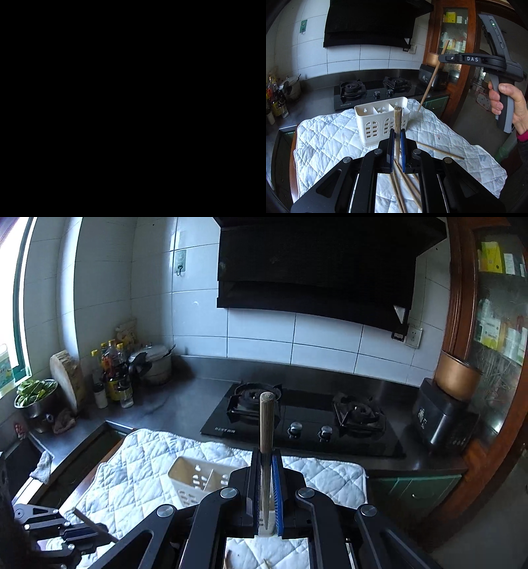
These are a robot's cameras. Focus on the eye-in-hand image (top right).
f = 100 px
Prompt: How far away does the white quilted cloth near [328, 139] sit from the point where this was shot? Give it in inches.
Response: 12.5 in

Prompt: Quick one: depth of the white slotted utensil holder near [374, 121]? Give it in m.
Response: 0.288 m

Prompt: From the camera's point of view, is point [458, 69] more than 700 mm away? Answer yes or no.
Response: Yes

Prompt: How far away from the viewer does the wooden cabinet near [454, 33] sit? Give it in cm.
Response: 83.5 cm

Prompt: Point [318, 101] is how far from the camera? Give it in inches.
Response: 22.0 in

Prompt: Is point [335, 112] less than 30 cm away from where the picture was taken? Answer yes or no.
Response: No

